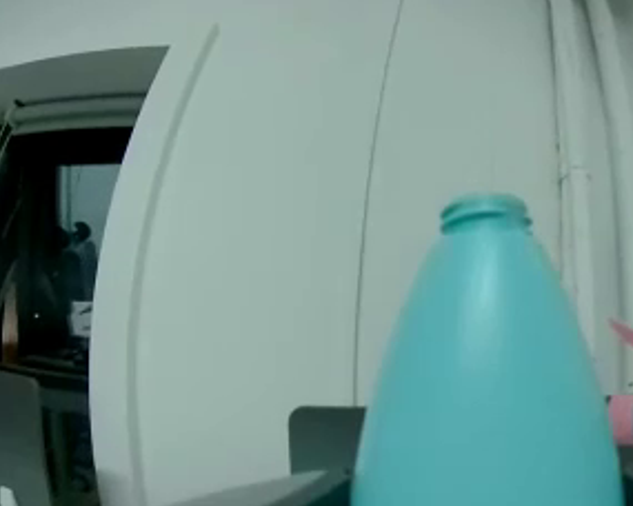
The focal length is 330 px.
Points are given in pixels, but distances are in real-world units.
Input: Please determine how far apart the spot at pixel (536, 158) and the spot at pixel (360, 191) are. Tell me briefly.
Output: Looks like 49.1 centimetres.
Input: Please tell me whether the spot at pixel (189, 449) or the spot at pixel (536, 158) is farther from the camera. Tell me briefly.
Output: The spot at pixel (536, 158) is more distant.
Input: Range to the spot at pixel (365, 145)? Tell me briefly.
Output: I'd estimate 79.1 centimetres.
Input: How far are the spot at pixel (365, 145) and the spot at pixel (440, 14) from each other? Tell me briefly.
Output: Looks like 54.5 centimetres.
